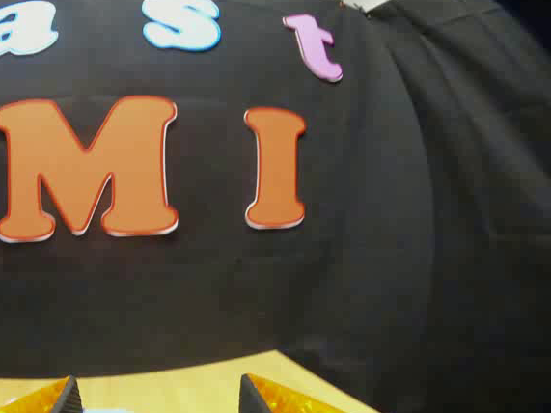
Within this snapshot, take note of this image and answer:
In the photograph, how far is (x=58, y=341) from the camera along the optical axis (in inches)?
19.10

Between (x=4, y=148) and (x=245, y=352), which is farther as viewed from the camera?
(x=245, y=352)

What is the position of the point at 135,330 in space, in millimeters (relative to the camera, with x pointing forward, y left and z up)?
(577, 295, -313)

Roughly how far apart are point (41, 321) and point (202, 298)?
1.222 ft

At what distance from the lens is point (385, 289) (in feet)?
2.394

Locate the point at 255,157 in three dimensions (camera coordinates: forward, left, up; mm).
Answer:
(684, 40, 122)

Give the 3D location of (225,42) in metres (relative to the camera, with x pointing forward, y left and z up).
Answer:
(0.635, 0.072, 0.438)

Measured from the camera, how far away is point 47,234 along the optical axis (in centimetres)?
46.8

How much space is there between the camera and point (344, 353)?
785mm

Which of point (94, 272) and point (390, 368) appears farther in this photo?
point (390, 368)

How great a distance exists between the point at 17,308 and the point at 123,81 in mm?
599

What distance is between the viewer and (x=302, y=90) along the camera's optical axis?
74.1cm

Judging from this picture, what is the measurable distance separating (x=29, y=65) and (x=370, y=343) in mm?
1091

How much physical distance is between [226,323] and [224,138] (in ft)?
1.593

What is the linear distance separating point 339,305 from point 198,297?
405 mm

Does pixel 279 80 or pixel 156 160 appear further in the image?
pixel 279 80

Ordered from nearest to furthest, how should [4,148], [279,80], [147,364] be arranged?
1. [4,148]
2. [147,364]
3. [279,80]

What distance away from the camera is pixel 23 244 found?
17.55 inches

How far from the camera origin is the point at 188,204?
24.19 inches

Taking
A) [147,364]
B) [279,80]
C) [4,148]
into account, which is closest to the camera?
[4,148]

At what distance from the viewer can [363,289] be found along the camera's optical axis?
0.785 meters

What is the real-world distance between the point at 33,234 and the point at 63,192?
117 mm

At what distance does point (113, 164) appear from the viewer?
0.525 metres
